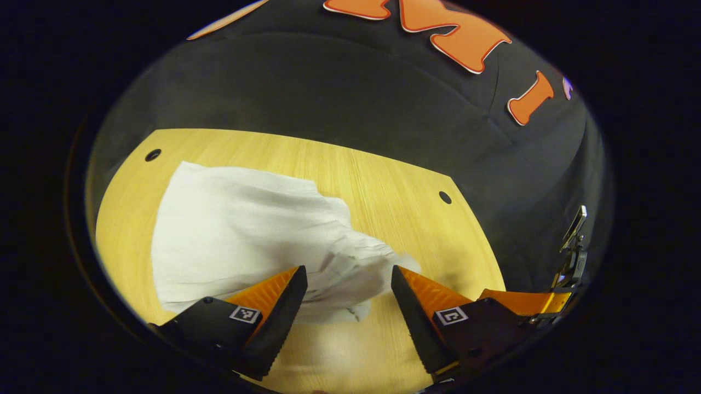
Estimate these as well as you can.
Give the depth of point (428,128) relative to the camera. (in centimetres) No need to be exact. Estimated at 41 centimetres.
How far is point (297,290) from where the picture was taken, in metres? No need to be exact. I'd estimate 0.12 metres.
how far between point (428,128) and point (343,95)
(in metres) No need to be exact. It comes to 0.25 metres.
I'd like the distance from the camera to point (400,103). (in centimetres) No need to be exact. Around 34 centimetres.
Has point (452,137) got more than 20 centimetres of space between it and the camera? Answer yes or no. Yes
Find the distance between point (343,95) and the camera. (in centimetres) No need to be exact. That's 32 centimetres.
